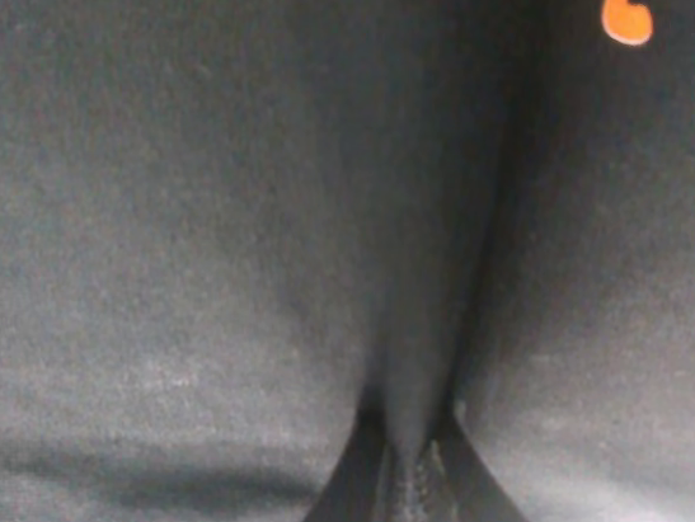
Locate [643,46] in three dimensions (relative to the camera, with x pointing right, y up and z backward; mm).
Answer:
(32, 23, -84)

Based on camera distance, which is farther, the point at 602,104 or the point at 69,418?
the point at 69,418

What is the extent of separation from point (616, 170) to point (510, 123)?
1.5 cm

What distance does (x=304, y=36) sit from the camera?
88 mm

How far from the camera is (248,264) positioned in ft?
0.362

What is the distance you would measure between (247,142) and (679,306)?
0.063 meters

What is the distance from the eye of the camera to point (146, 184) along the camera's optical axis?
0.103 meters

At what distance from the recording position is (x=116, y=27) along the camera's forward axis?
89 mm

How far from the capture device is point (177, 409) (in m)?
0.132

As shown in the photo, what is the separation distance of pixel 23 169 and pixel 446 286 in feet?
0.192

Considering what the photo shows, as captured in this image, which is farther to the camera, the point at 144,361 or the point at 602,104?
the point at 144,361

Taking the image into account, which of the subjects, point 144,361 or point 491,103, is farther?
point 144,361

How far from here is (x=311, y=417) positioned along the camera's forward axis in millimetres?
129

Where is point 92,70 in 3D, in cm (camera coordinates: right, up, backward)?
(-3.0, 2.3, -9.3)

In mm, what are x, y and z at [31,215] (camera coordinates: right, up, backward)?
(-43, 6, -108)

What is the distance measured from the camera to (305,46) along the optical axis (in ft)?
0.290

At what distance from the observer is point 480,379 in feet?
0.392

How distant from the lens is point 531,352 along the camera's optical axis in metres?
0.115
